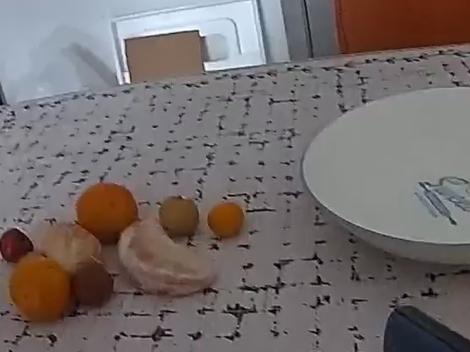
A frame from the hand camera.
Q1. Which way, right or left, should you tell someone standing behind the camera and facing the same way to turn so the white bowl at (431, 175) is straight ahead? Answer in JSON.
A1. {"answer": "right"}

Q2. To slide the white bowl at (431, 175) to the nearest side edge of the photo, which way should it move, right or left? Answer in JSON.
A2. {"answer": "right"}

